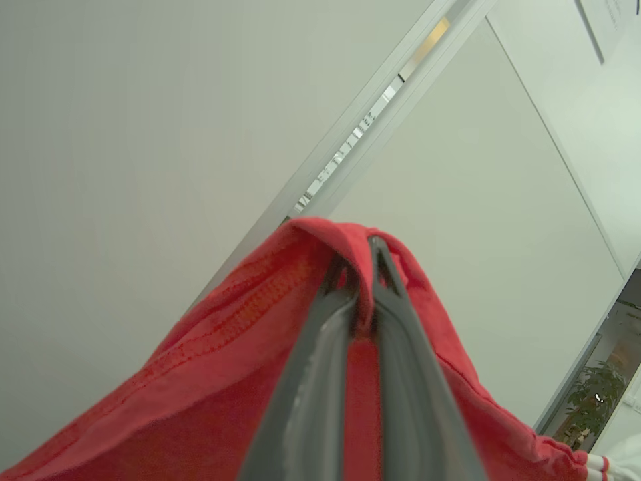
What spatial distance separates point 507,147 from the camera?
2.015 ft

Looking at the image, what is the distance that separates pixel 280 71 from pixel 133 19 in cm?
17.3

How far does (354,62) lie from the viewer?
1.570 feet

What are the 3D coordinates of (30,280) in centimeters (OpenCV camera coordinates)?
(-33.6, 4.7, 39.7)

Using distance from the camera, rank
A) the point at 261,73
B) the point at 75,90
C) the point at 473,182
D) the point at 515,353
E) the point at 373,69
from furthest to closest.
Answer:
1. the point at 515,353
2. the point at 473,182
3. the point at 373,69
4. the point at 261,73
5. the point at 75,90

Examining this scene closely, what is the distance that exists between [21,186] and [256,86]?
29.1 centimetres

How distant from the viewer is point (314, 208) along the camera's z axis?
49.8 centimetres

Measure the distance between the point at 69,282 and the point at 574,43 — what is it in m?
0.996

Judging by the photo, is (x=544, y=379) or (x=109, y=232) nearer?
(x=109, y=232)

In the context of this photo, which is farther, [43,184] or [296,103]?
[296,103]

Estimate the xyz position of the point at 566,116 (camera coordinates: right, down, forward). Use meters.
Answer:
(0.551, -0.279, 0.667)

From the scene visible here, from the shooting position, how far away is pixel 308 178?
0.485m

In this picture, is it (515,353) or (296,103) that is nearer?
(296,103)

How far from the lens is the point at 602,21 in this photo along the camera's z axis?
0.637m

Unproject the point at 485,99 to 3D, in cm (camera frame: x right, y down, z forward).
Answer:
(30.9, -26.4, 57.5)

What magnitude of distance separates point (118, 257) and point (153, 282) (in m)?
0.051

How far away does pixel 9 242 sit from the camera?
0.382 metres

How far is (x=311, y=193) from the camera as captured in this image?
491mm

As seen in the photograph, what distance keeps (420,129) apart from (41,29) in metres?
0.507

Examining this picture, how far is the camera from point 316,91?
1.524 feet

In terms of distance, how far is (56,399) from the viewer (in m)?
0.434

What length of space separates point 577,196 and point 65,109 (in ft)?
3.242

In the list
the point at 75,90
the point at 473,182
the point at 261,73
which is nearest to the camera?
the point at 75,90
